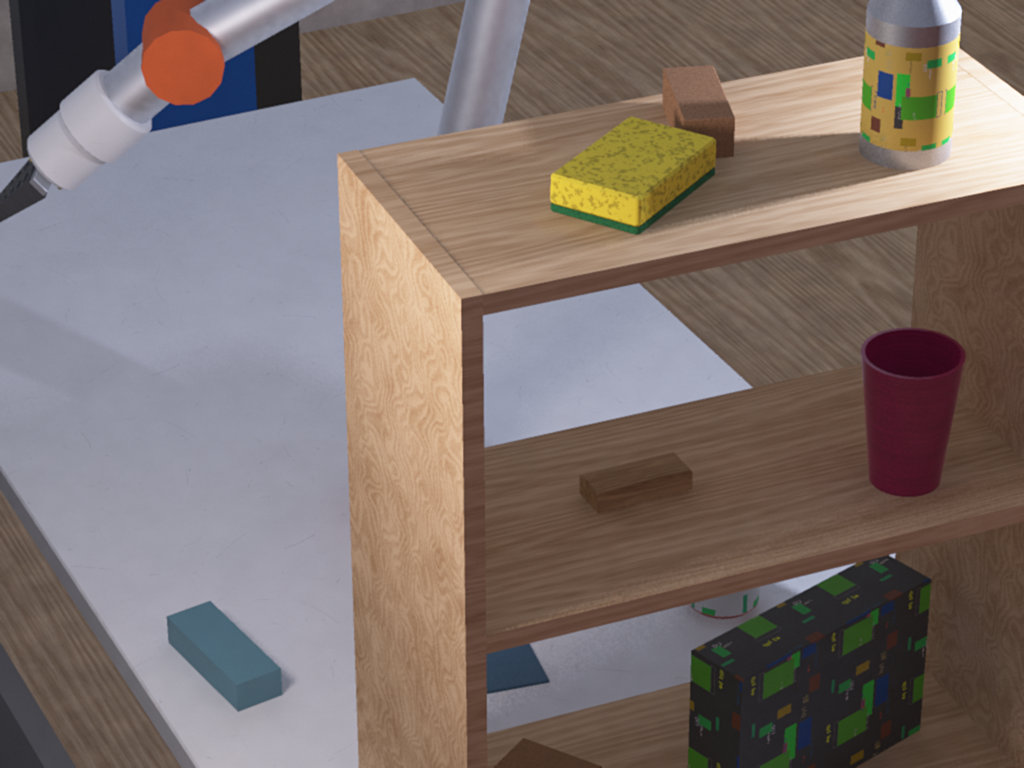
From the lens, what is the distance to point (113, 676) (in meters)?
4.32

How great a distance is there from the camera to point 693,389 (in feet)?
10.48

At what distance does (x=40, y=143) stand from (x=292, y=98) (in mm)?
2812

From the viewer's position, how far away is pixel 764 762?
253.7 cm

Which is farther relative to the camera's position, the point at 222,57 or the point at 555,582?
the point at 222,57

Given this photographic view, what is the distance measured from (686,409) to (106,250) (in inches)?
41.81

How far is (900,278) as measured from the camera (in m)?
5.29

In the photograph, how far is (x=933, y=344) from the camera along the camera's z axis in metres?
2.46

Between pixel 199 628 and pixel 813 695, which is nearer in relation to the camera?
pixel 813 695

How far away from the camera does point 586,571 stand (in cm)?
237.7

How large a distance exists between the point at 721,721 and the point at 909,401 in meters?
0.30

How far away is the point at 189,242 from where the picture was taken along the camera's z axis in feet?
11.38

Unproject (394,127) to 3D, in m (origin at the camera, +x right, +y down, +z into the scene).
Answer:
(-0.137, -0.298, 3.716)

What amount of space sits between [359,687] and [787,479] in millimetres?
391

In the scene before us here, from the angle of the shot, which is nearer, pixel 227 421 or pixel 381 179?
pixel 381 179

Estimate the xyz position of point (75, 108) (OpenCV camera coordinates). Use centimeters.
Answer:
(-37.6, -23.7, 274.9)

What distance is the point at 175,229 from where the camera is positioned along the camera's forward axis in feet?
11.47
